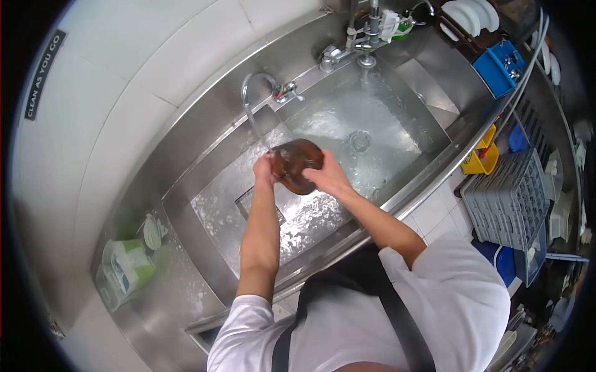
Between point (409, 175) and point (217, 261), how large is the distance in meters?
0.913

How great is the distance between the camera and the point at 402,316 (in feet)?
0.516

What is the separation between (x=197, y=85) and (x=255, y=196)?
349mm

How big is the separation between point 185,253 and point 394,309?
75.6cm

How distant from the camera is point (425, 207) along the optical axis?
1267 millimetres

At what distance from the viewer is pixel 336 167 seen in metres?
0.440

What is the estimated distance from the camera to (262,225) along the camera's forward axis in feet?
1.351

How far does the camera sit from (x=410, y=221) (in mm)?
1299

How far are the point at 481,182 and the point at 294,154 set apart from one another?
141.0cm

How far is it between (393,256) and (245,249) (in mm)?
296

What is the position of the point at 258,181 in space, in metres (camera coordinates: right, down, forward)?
(-0.130, -0.005, 0.513)

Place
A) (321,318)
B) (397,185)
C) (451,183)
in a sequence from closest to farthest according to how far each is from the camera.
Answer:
1. (321,318)
2. (397,185)
3. (451,183)

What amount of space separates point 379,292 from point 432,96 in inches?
43.92

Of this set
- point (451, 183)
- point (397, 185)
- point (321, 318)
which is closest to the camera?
point (321, 318)

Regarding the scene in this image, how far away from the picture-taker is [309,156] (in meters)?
0.460

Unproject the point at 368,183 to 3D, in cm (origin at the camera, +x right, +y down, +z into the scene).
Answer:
(21.9, 0.0, 66.4)

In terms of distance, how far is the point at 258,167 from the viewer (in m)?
0.558

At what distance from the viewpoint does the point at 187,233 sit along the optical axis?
2.608ft

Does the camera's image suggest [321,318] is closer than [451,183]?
Yes

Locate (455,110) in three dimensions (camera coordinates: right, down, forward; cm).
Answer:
(88.7, -43.8, 82.8)

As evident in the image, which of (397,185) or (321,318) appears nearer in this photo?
(321,318)

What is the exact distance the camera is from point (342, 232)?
29.00 inches
